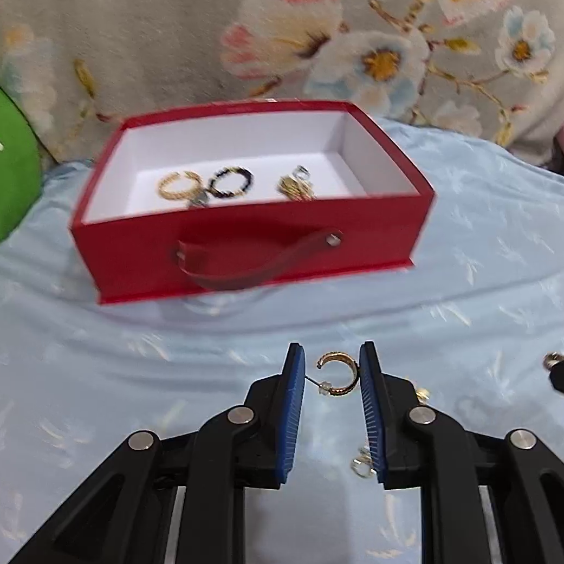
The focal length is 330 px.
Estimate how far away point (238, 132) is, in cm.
43.2
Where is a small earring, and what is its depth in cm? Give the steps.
Pixel: (296, 186)
Edges: (277, 189), (310, 181)
Size in pixels = sqrt((310 - 277)^2 + (189 - 181)^2) = 34 px
Physical size: about 4.3 cm
Distance = focal length * physical size / size in pixels = 330 * 4.3 / 34 = 41.7 cm
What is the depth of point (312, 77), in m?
0.48
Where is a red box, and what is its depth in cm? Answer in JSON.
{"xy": [145, 247], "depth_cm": 24.0}
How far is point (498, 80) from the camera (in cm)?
53.4
